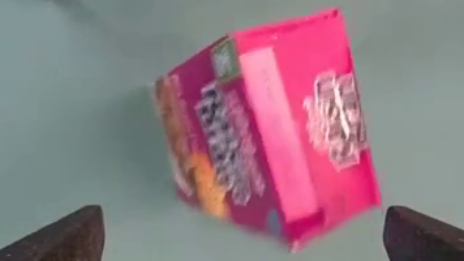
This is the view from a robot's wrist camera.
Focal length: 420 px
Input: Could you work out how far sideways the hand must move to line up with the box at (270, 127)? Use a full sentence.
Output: The side-to-side move that centers the gripper on the box at (270, 127) is 0.3 inches right.
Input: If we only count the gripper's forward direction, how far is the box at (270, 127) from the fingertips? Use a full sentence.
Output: Only counting the approach direction, the box at (270, 127) is forward of the fingertip plane by 1.1 inches.
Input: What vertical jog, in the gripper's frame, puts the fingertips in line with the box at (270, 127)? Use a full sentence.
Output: Relative to where the jaws point in the wrist view, the box at (270, 127) is 0.7 inches up.
